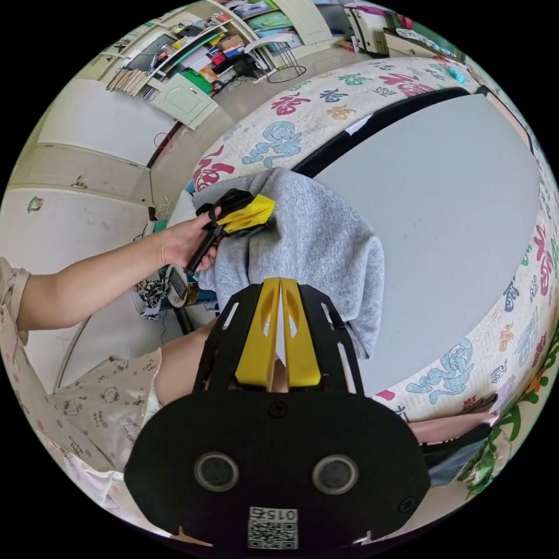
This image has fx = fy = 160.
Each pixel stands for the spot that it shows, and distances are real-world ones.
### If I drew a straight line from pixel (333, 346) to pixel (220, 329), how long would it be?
about 5.6 centimetres

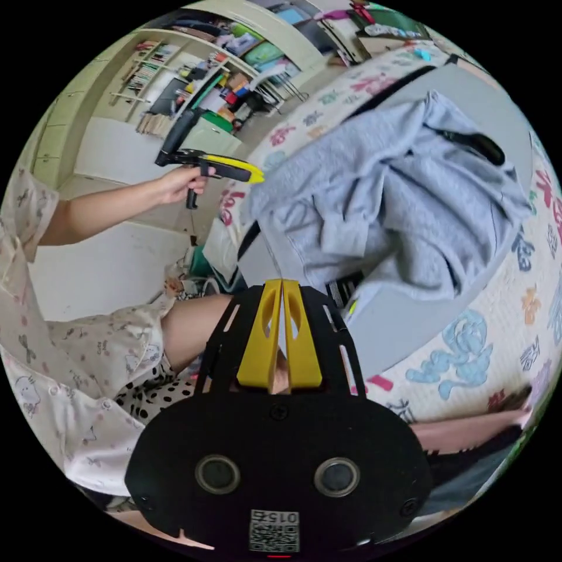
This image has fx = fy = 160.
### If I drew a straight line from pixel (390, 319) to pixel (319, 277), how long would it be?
about 15.6 centimetres

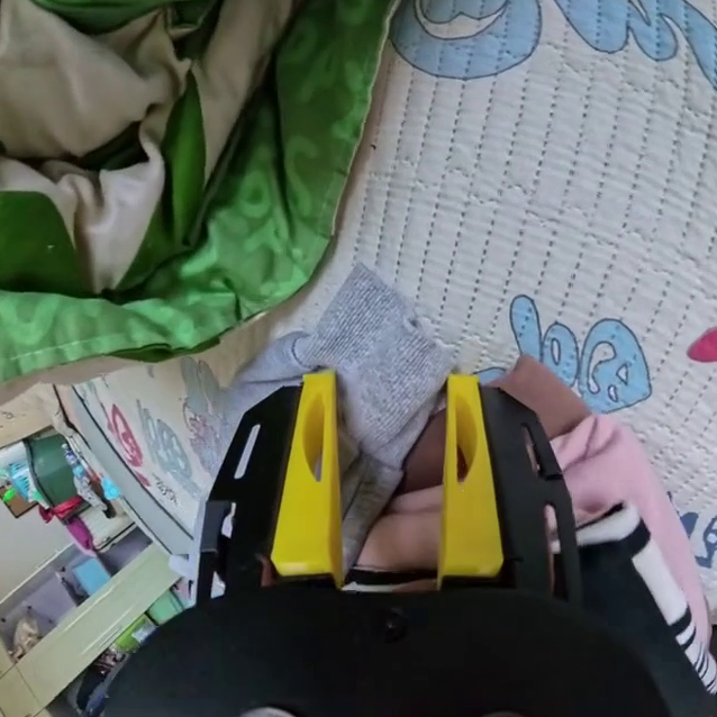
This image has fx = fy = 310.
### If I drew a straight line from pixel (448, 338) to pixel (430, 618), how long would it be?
about 16.9 centimetres

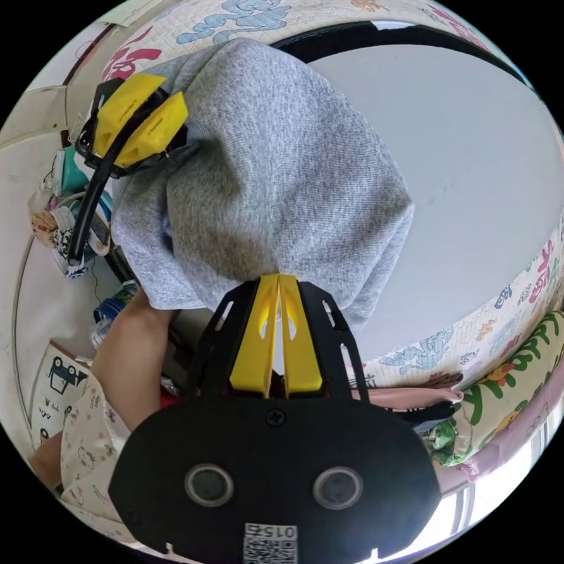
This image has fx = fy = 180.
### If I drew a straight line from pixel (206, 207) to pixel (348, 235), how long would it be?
about 11.2 centimetres

